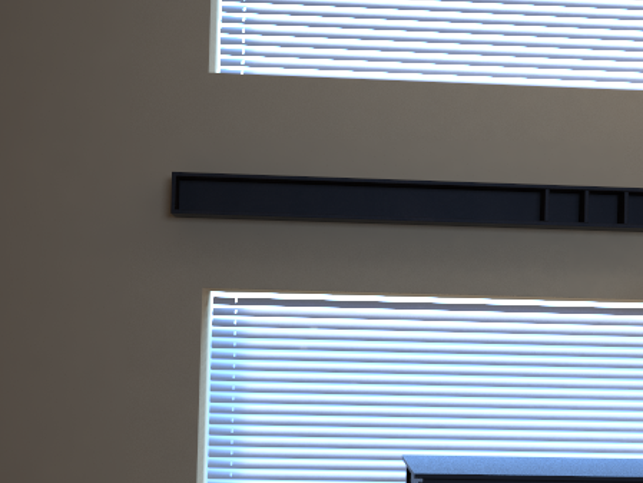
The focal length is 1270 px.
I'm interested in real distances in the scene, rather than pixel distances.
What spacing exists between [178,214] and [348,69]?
134 cm

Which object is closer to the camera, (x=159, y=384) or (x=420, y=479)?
(x=420, y=479)

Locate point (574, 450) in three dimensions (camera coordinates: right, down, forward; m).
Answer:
(1.43, 1.18, 7.01)

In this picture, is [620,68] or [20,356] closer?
[20,356]

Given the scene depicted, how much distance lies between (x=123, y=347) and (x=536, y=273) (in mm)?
2217

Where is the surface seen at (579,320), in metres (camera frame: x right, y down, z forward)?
(1.46, 0.44, 7.09)

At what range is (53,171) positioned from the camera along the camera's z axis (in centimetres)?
682

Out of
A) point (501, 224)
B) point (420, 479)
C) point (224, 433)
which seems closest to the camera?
point (420, 479)

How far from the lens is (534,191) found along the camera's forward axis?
22.1 ft

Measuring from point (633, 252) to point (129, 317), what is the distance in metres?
2.71

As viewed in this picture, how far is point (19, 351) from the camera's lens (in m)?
6.75

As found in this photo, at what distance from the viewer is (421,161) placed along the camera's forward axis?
6.81m

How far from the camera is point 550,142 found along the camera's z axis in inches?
268

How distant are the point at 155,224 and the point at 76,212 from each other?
1.35 ft

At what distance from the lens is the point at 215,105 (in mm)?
6846

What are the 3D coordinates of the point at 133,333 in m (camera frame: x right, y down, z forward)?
(-0.98, 0.48, 6.75)

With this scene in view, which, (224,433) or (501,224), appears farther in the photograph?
(224,433)

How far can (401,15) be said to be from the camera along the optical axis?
7249 millimetres

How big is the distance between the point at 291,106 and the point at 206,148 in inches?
19.6

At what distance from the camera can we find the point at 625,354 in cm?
706

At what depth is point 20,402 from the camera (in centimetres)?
673

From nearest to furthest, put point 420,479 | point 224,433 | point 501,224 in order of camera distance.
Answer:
1. point 420,479
2. point 501,224
3. point 224,433

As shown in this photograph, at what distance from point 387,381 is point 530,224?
123cm
